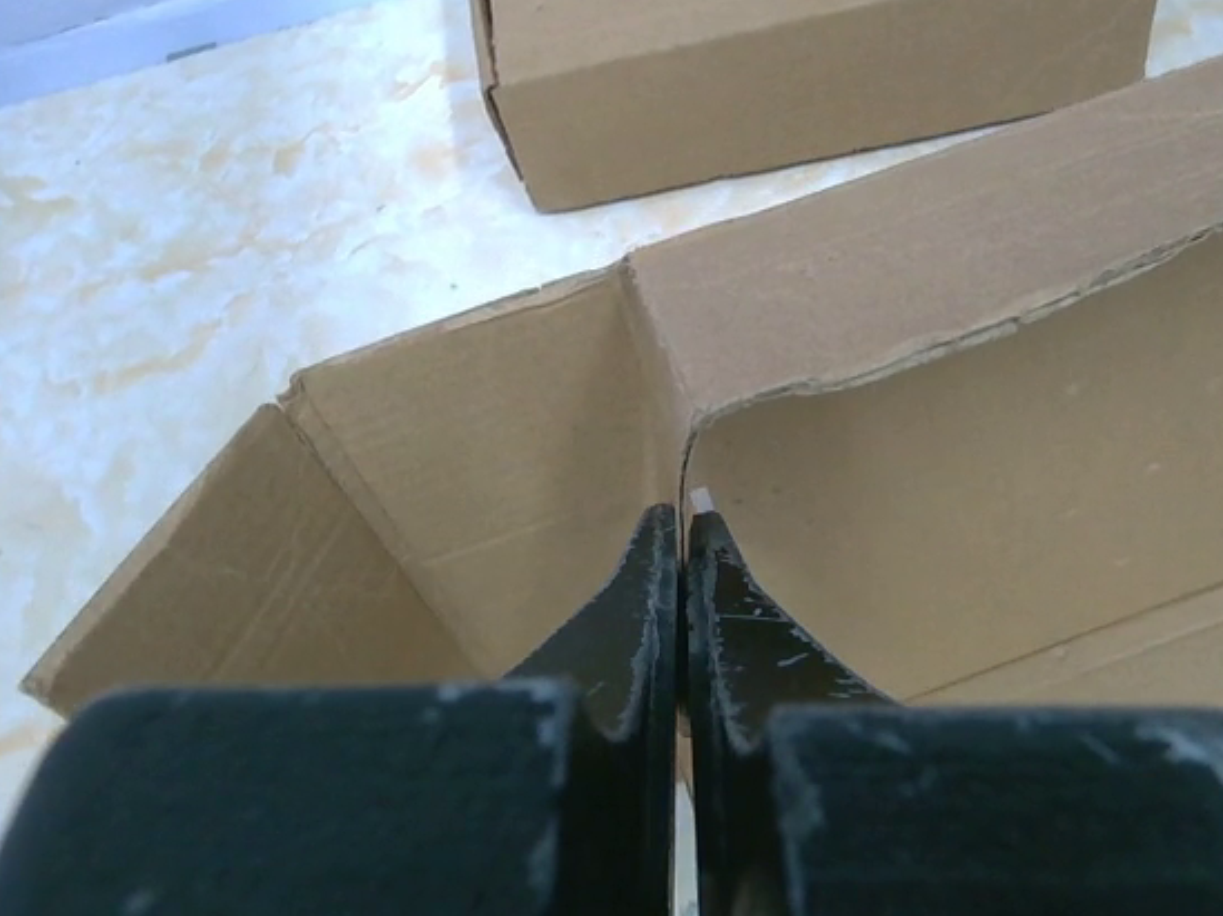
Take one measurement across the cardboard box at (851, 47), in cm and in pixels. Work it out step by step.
Actual span ≈ 26.3 cm
Opposite edges: (477, 47), (1146, 47)
Apparent span = 1146 − 477 = 669 px
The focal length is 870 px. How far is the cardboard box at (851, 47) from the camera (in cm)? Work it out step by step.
Distance = focal length × actual span ÷ apparent span = 870 × 26.3 ÷ 669 = 34.2 cm
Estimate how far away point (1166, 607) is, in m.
0.264
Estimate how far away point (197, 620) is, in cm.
15.0
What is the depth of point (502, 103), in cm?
32.6
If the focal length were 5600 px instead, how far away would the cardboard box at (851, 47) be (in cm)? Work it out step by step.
Distance = focal length × actual span ÷ apparent span = 5600 × 26.3 ÷ 669 = 220.1 cm
